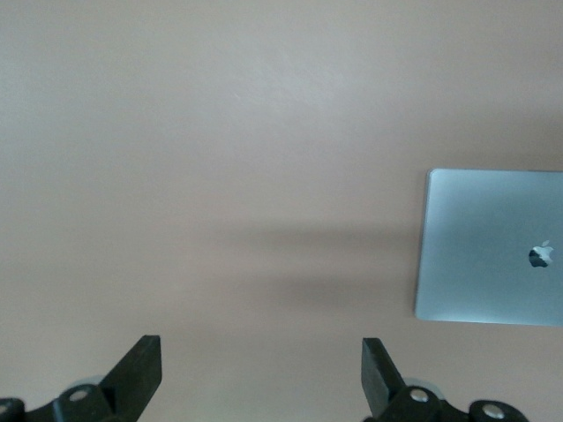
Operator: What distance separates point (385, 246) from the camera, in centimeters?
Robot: 46.1
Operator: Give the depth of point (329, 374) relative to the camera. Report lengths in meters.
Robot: 0.499
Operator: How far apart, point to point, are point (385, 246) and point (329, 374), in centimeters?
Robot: 20.9
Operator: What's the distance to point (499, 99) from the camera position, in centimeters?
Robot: 41.9
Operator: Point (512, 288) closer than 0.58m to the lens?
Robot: Yep
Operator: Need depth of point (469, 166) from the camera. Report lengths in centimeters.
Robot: 43.5
